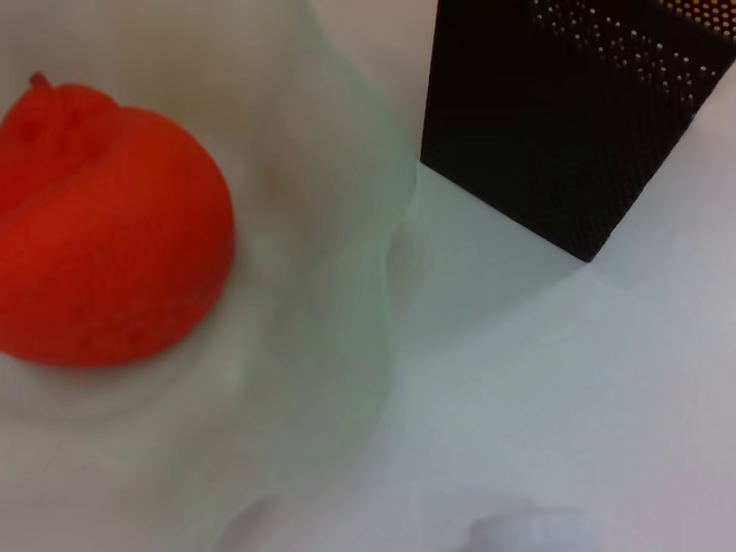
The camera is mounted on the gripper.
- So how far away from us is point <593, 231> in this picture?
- Point <593, 231> sits about 22.6 centimetres away.
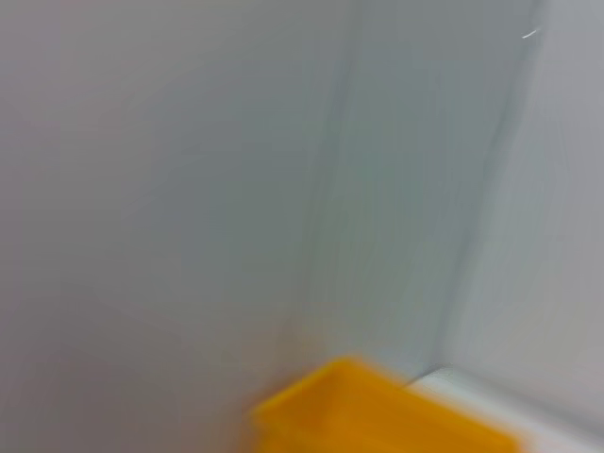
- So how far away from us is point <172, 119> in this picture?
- Point <172, 119> sits about 32.8 centimetres away.
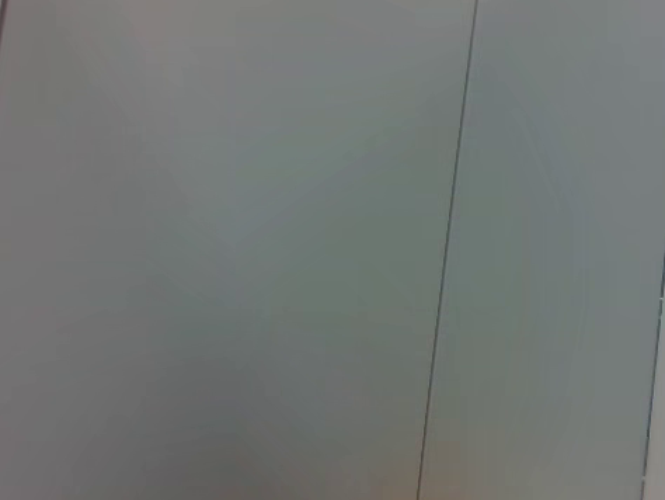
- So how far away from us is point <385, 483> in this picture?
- Point <385, 483> sits about 70.5 centimetres away.
